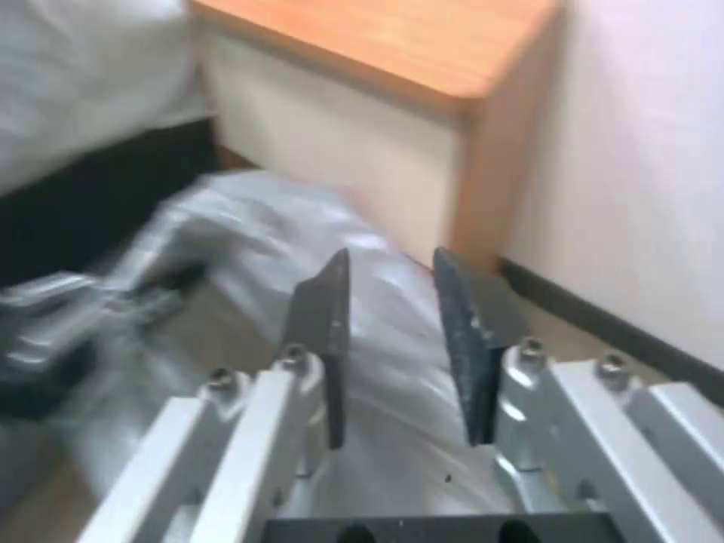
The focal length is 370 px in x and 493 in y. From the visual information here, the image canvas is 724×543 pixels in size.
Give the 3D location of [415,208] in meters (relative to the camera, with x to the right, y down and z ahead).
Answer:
(0.057, -0.052, 0.409)

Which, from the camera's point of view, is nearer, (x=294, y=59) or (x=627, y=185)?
(x=294, y=59)

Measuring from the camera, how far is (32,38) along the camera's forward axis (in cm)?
25.7

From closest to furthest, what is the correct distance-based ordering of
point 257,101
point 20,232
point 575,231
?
1. point 20,232
2. point 257,101
3. point 575,231

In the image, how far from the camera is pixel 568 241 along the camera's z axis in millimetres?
681

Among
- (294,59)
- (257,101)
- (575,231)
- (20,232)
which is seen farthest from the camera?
(575,231)

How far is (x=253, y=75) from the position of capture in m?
0.48

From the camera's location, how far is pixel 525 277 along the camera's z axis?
75.7 cm

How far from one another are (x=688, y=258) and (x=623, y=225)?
9.6 centimetres

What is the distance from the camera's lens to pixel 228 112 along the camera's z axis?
0.55 metres

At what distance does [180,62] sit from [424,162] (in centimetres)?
26.9

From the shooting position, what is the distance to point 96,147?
331 mm

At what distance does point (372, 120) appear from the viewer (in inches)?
15.35

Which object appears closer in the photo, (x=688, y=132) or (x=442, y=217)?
(x=442, y=217)

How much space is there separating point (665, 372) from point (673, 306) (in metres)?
0.10

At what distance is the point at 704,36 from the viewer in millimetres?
450

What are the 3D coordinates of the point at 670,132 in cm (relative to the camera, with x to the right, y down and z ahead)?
(43.4, -14.7, 51.3)

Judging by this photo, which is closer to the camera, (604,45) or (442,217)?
(442,217)

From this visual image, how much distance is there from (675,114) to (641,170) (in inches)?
2.82

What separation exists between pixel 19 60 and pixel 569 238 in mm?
757

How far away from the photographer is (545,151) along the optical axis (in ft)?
2.06

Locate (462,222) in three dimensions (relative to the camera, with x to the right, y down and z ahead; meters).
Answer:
(0.105, -0.039, 0.390)

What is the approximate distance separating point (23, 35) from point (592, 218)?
2.435 feet
